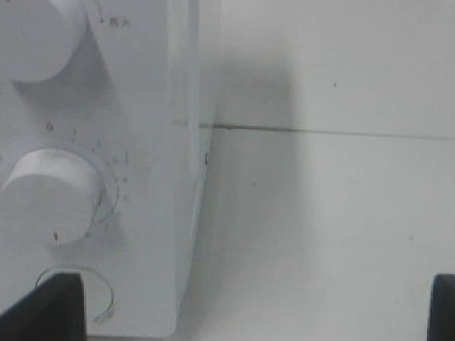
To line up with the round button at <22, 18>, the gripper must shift left.
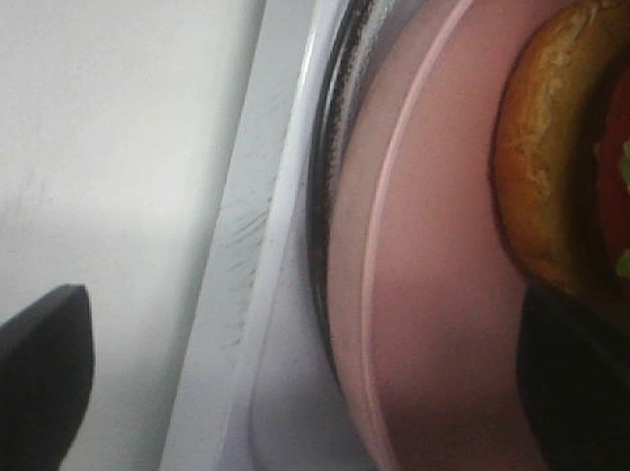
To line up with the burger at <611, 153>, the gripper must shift right.
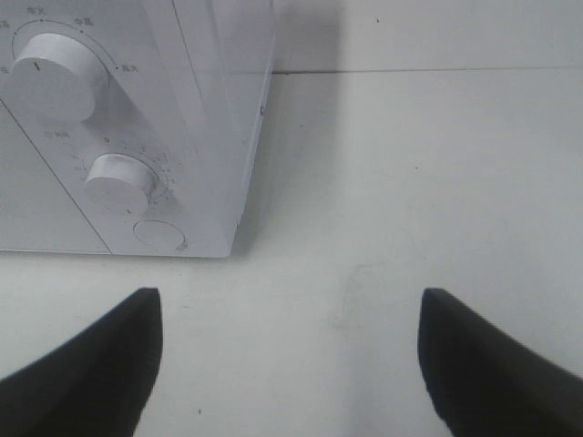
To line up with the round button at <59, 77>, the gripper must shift left.
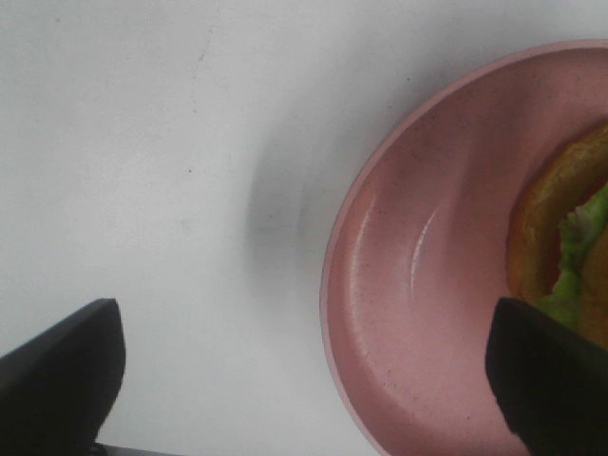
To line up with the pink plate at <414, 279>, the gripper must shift right.
